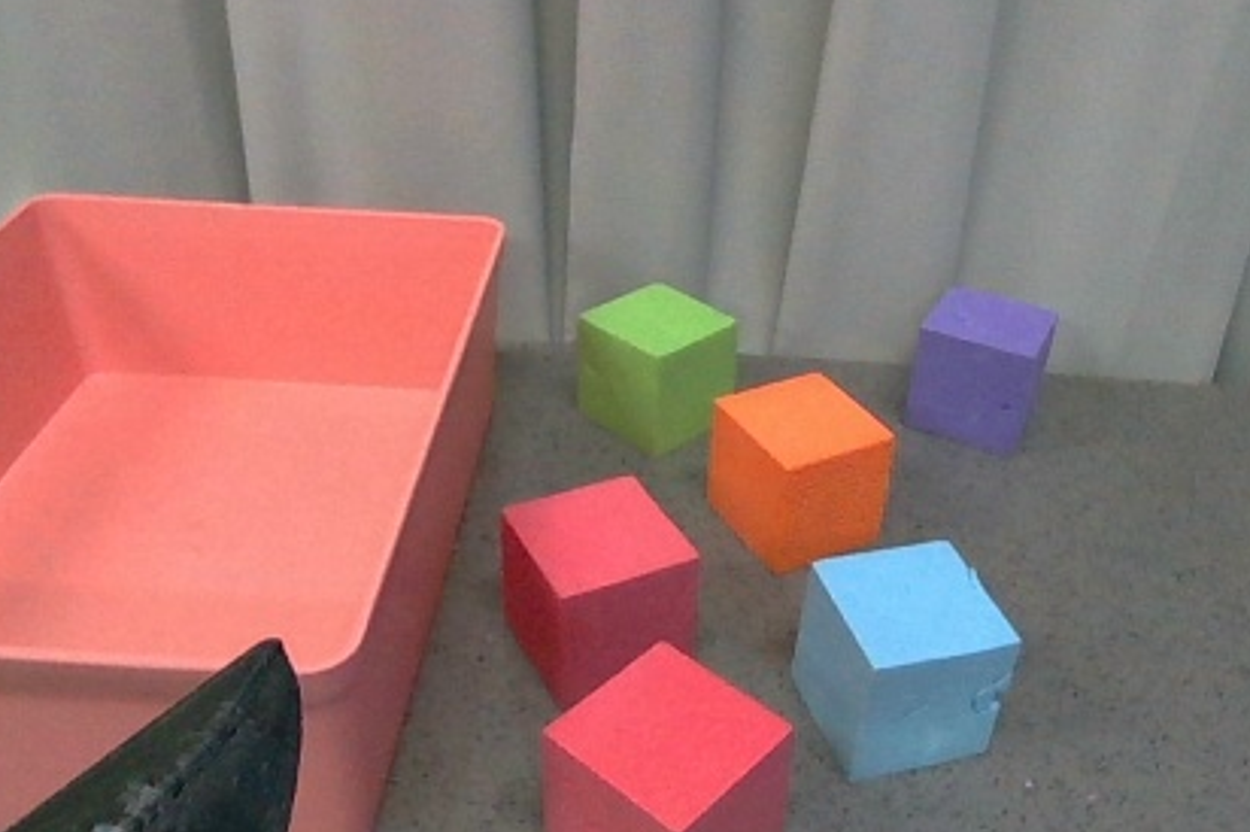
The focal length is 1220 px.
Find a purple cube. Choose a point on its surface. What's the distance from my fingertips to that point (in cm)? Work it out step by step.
Where the fingertips would meet: pixel (806, 687), depth ≈ 10.2 cm
Purple cube: pixel (984, 344), depth ≈ 62.7 cm
Forward = object depth - fingertip depth = 62.7 - 10.2 = 52.5 cm
Right of the fingertips ≈ 14.6 cm
Down from the fingertips ≈ -8.2 cm
Distance = √(forward² + right² + down²) = √(52.5² + 14.6² + (-8.2)²) = 55.1 cm
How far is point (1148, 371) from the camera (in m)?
0.73
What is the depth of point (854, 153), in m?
0.65
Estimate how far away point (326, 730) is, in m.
0.37
